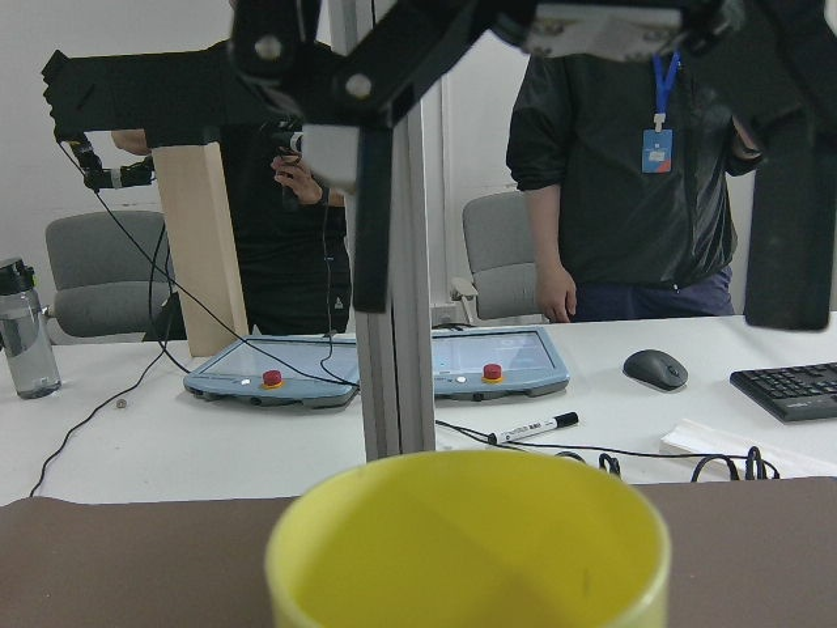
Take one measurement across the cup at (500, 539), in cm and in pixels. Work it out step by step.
Real size ≈ 6.8 cm
Opposite edges: (270, 539), (668, 539)
Size in the image = 668 − 270 = 398 px
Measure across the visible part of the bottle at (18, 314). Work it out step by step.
Real size ≈ 23.8 cm
Opposite edges: (5, 259), (39, 396)
Size in the image = √((39 − 5)² + (396 − 259)²) = 141 px
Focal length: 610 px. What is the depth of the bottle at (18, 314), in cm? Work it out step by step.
Depth = focal length × real size ÷ size in the image = 610 × 23.8 ÷ 141 = 103.0 cm
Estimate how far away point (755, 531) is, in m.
0.504
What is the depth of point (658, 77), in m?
1.205
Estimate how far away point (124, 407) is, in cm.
99.4
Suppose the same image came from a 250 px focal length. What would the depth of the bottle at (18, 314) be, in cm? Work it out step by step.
Depth = focal length × real size ÷ size in the image = 250 × 23.8 ÷ 141 = 42.2 cm
